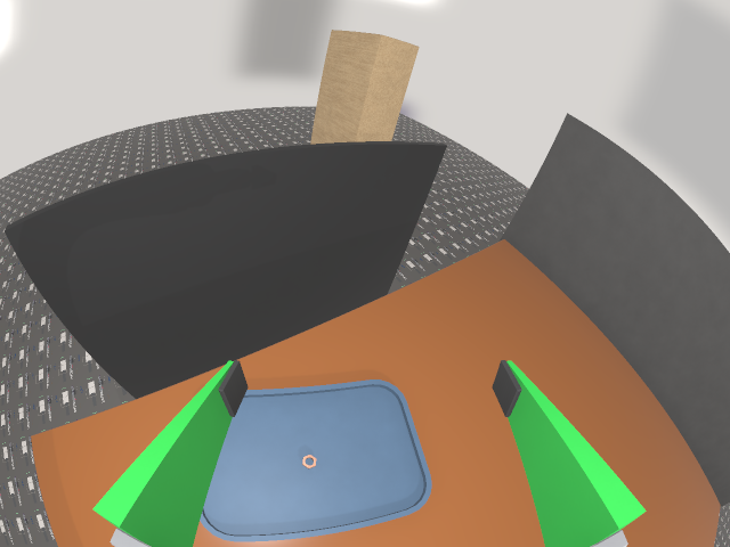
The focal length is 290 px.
> quick q: the tray at pixel (346, 473) under 16 cm from the cam? Answer yes or no.
no
> Going by depth from the camera, is the spot at pixel (115, 309) the nearer one relative to the spot at pixel (268, 525)? Answer yes or no.
no
> For this image, determine the depth of the spot at pixel (383, 543).
The spot at pixel (383, 543) sits about 23.3 cm away.
> What's the depth to the spot at pixel (289, 312)?
99.0 cm.
> Need the closer of the spot at pixel (405, 452) and the nut at pixel (306, 465) to the camera.
It looks like the nut at pixel (306, 465) is nearer.
> Depth-wise, the spot at pixel (309, 285) or the spot at pixel (351, 170): which comes first?
Should be the spot at pixel (351, 170).
